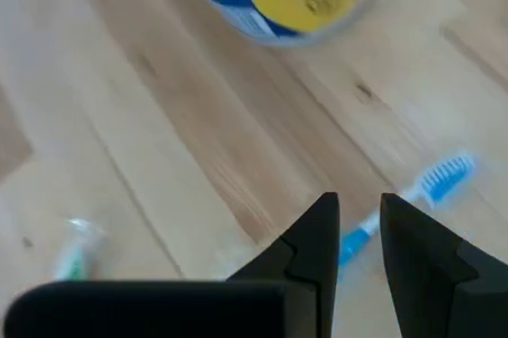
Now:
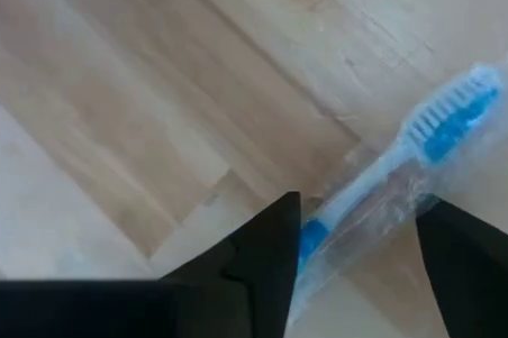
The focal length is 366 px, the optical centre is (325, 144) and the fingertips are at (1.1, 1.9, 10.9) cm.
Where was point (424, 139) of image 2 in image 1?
[429, 188]
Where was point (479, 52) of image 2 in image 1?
[466, 142]
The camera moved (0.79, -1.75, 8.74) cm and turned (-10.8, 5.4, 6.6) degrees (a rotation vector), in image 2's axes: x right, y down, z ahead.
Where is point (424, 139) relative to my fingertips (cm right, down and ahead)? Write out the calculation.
Same point in image 1: (429, 188)
Lens distortion: small
With the camera's turn undone = (429, 188) rotated by (10.8, -5.4, -6.6) degrees = (393, 109)
Parallax in x = 393 − 424 = -31 px
Pixels from centre = 393 − 325 = 68 px
Depth = (focal length × move right − pixels from centre × move ahead) / parallax = (366 × 0.79 − 68 × 8.74) / (-31) = (289.14 − 594.32) / (-31) = -305.18 / (-31) = 9.8 cm
Right of the camera = (x − centre x) × depth / focal length = (424 − 325) × 9.8 / 366 = 2.7 cm
Down from the camera = (y − centre y) × depth / focal length = (139 − 144) × 9.8 / 366 = -0.1 cm
Offset = (right, down, depth) − fingertips = (2.7, -0.1, 9.8) − (1.1, 1.9, 10.9) = (1.6, -2.0, -1.1) cm
Would closing now pinch that exact spot? no
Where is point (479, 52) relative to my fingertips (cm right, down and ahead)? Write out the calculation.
Same point in image 1: (466, 142)
Lens distortion: small
With the camera's turn undone = (466, 142) rotated by (10.8, -5.4, -6.6) degrees = (425, 59)
Parallax in x = 425 − 479 = -54 px
Pixels from centre = 425 − 325 = 100 px
Depth = (focal length × move right − pixels from centre × move ahead) / parallax = (366 × 0.79 − 100 × 8.74) / (-54) = (289.14 − 874) / (-54) = -584.86 / (-54) = 10.8 cm
Right of the camera = (x − centre x) × depth / focal length = (479 − 325) × 10.8 / 366 = 4.5 cm
Down from the camera = (y − centre y) × depth / focal length = (52 − 144) × 10.8 / 366 = -2.7 cm
Offset = (right, down, depth) − fingertips = (4.5, -2.7, 10.8) − (1.1, 1.9, 10.9) = (3.4, -4.6, -0.1) cm
Would closing now pinch that exact spot? no
